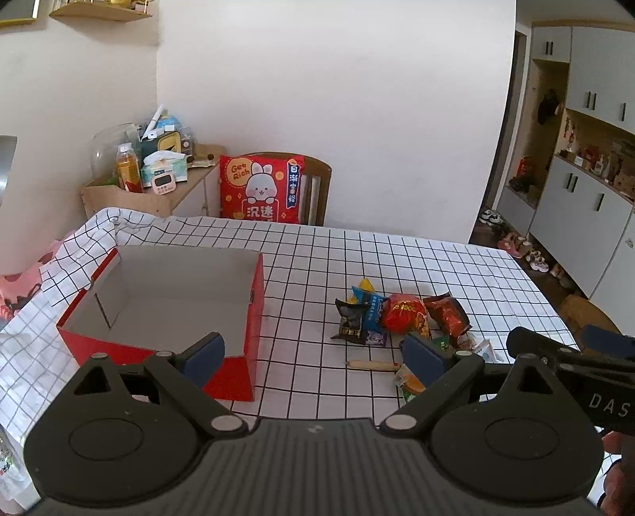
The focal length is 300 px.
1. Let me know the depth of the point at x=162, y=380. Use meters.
0.073 m
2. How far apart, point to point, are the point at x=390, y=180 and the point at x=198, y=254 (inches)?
42.0 in
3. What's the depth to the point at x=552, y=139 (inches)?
80.5 in
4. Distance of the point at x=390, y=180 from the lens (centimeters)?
130.8 cm
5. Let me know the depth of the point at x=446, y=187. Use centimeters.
131.6 cm
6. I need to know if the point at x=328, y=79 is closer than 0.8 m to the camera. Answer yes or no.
no
